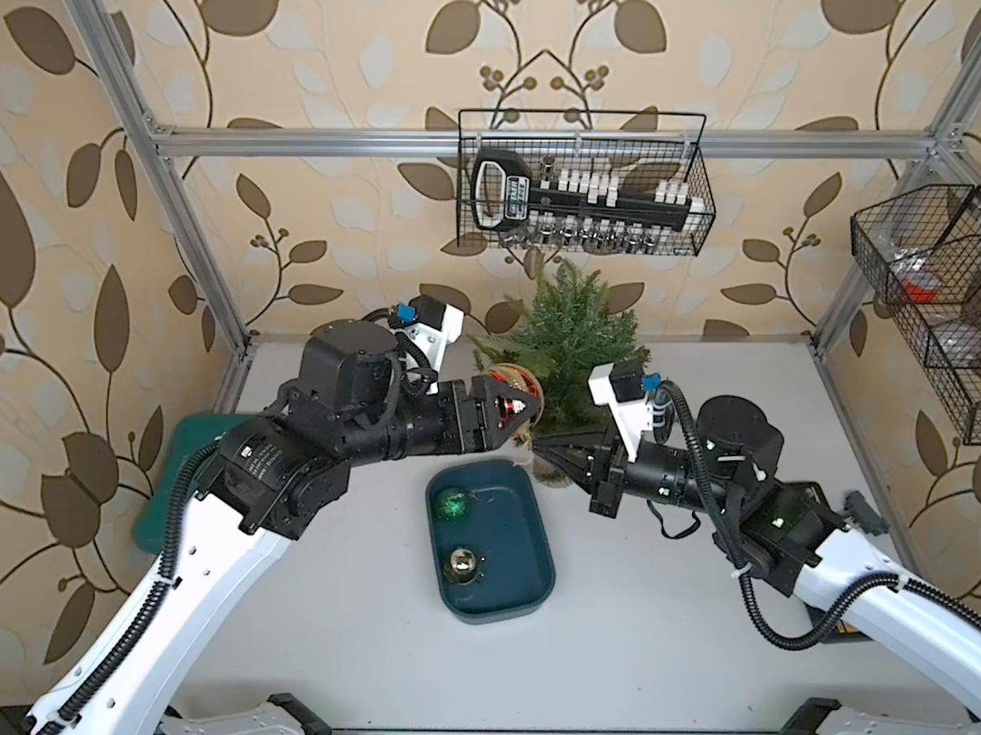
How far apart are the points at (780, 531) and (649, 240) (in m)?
0.51
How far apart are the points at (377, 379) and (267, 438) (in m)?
0.09
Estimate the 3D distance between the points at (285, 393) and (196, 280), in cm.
79.2
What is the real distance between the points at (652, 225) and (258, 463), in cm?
67.1
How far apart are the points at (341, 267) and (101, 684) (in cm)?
87.0
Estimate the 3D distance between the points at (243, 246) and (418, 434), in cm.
76.1
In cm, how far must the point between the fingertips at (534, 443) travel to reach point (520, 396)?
8.5
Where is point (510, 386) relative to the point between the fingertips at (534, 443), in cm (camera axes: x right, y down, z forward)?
-2.7, -5.9, -6.0
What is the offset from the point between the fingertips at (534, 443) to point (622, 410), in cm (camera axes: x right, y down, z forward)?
7.7, -3.6, -7.9
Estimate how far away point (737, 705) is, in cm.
80.6
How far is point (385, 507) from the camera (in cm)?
98.7
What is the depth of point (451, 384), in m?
0.53
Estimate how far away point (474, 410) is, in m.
0.54
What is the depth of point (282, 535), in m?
0.44
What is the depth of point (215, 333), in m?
1.21
